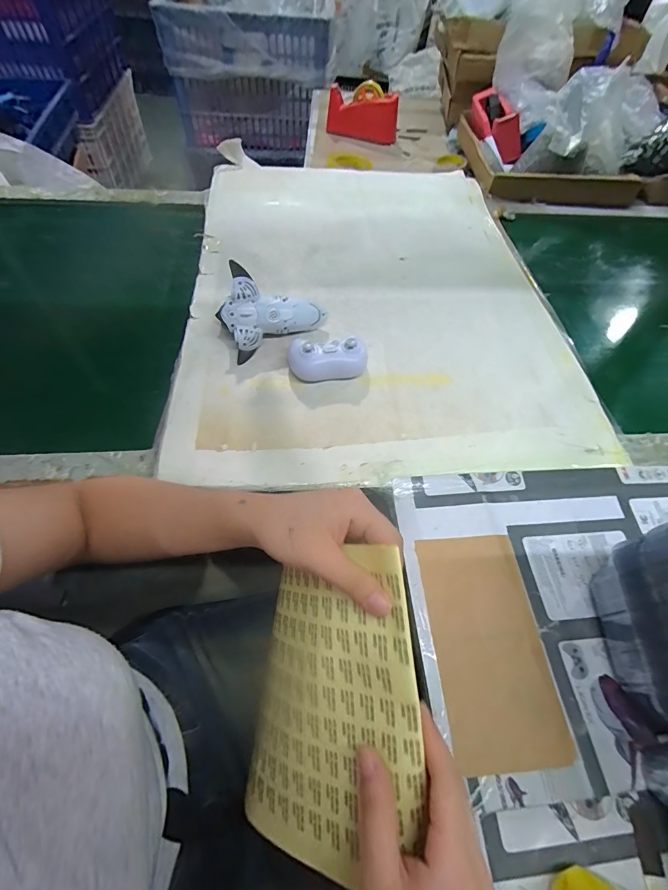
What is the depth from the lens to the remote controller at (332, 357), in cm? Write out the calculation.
Edge pixels: (287, 362), (367, 358)
Physical span across the view ≈ 11.2 cm
Span in pixels = √((367 − 287)² + (362 − 358)²) = 80 px
Focal length ≈ 380 px
Distance from the camera = focal length × physical span ÷ span in pixels = 380 × 11.2 ÷ 80 = 53.2 cm
